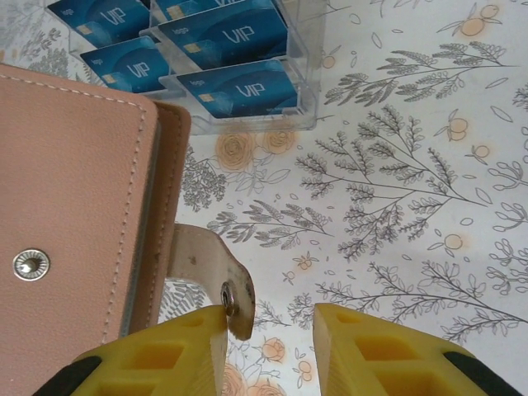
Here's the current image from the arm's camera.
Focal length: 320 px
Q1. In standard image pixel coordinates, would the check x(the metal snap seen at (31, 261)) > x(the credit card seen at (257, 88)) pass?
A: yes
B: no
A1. B

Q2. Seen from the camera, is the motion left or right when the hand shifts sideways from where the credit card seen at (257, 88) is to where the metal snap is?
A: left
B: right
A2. A

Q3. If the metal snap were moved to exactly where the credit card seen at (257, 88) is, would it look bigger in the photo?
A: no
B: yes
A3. A

